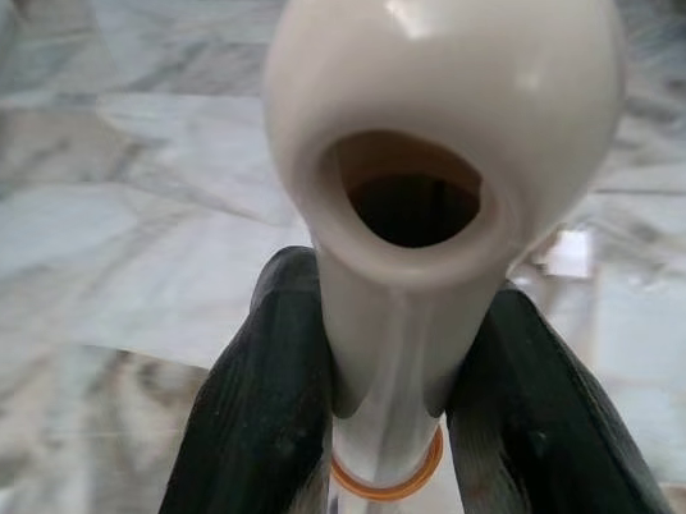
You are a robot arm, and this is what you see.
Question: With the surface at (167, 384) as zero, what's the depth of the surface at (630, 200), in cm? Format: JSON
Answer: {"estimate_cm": 19.4}

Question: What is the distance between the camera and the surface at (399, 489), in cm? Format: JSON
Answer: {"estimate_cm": 10.6}

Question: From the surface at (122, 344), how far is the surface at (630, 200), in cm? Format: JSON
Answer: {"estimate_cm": 102.9}

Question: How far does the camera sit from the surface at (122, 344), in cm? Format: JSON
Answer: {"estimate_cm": 92.5}

